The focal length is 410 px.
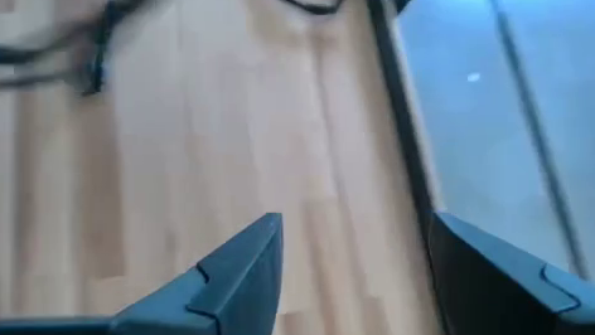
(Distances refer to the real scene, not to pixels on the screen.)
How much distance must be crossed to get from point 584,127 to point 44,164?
225.7 cm

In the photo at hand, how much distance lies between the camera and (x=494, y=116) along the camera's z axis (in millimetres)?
1760

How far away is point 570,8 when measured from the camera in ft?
7.041

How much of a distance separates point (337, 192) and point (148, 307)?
423 millimetres

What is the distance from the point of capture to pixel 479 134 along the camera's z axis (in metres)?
1.708

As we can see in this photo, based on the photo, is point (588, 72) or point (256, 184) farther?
point (588, 72)

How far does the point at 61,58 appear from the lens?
426 millimetres

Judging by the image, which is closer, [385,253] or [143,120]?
[143,120]

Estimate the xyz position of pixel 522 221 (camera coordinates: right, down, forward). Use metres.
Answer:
(0.942, 0.225, 1.646)

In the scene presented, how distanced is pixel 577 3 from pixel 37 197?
273.7 cm

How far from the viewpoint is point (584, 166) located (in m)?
1.843

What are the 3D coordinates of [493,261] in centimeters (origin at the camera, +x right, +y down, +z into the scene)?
(3.6, 1.7, 7.3)

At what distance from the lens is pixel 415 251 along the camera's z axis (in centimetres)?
48.7

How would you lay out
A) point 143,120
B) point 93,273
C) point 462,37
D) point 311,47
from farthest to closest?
point 462,37 > point 311,47 > point 143,120 > point 93,273

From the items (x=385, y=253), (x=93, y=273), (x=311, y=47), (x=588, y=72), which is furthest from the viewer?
(x=588, y=72)

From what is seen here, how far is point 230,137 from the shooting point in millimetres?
458

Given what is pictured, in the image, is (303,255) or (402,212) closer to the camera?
(303,255)

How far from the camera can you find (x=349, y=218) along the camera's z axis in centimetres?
47.4

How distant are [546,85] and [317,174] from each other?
192.8 centimetres

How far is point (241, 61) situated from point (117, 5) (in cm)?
14.6

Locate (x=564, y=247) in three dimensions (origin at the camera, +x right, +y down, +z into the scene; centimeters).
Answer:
(115.0, 34.6, 168.2)

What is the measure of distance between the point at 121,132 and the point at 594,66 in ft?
8.105

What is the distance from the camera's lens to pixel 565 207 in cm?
174.0
